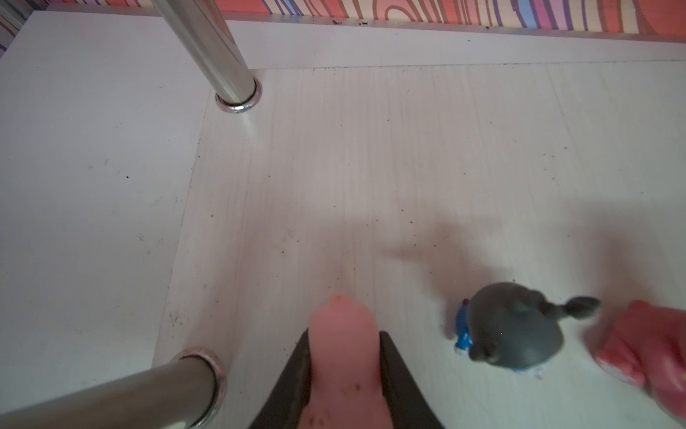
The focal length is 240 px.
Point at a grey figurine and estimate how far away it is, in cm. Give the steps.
Position in the image: (515, 327)
Opposite edges: (516, 372), (532, 289)
Apparent span = √((532 − 516)² + (372 − 289)²) = 85 px
Actual span ≈ 2.8 cm
Distance = focal length × actual span ÷ apparent span = 240 × 2.8 ÷ 85 = 7.9 cm
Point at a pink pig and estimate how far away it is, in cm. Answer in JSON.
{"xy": [343, 355], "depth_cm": 8.2}
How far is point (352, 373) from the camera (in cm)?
8.0
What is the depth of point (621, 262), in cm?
12.5
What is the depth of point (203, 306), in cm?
11.9
